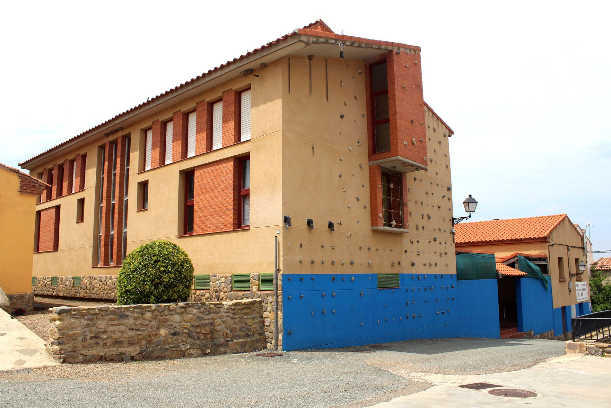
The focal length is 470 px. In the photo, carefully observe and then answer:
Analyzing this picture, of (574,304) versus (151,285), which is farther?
(574,304)

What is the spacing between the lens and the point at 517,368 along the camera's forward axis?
9633 mm

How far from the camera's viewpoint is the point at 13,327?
1007cm

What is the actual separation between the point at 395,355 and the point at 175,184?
8.22 m

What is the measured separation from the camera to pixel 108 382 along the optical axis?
7.48 meters

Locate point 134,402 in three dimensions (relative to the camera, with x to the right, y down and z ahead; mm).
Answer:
(-2311, 2680, 6383)

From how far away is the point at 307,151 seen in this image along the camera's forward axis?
12320 millimetres

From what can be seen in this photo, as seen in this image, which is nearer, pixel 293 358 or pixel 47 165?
pixel 293 358

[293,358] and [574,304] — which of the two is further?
[574,304]

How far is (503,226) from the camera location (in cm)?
2798

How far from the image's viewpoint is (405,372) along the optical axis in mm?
8961

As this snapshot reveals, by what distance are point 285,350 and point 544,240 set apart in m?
19.1

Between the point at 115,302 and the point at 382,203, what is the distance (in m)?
9.37

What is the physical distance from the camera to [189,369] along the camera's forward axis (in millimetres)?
8773

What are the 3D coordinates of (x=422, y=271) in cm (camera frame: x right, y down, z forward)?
(399, 230, 1609)

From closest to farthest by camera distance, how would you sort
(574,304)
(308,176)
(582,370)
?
(582,370)
(308,176)
(574,304)

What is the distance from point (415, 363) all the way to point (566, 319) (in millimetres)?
21270

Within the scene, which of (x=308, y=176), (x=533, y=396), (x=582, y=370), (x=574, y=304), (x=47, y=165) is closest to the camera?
(x=533, y=396)

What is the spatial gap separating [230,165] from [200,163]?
1.34 metres

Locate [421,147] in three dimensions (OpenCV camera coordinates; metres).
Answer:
(3.68, -1.79, 14.95)

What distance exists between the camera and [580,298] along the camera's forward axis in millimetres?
29375

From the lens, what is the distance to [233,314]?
1096cm

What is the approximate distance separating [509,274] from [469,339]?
5.56 metres
